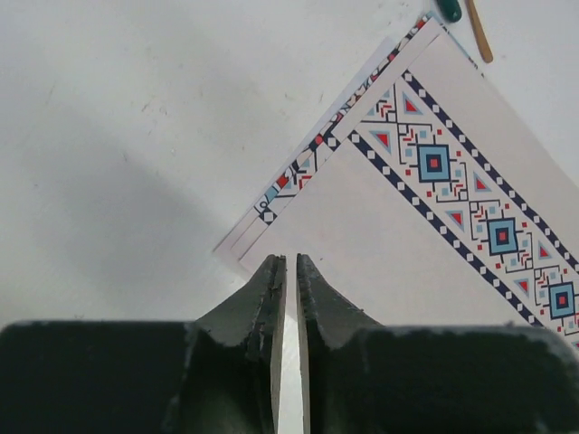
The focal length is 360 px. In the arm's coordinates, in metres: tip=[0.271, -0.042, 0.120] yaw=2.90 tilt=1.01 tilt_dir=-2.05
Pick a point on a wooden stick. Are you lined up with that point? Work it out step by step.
Wooden stick: at (479, 33)
Spot straight below the gripper: (239, 258)
Gap right in the picture ~ 0.223 m
Gap up in the picture ~ 0.208 m
Picture right, in the arm's axes = (cos(yaw), sin(yaw)) = (cos(2.90), sin(2.90)) = (-0.971, 0.239)
Picture up, in the arm's axes = (-sin(yaw), cos(yaw)) = (-0.239, -0.971)
Move = gap right * picture right + gap up * picture up = 0.223 * (-0.971, 0.239) + 0.208 * (-0.239, -0.971) = (-0.266, -0.149) m
New position = tip + move = (0.271, -0.042) + (-0.266, -0.149) = (0.005, -0.191) m
Distance to move = sqrt((-0.266)**2 + (-0.149)**2) = 0.305 m
Lined up (within 0.02 m)? 0.305 >= 0.02, so no
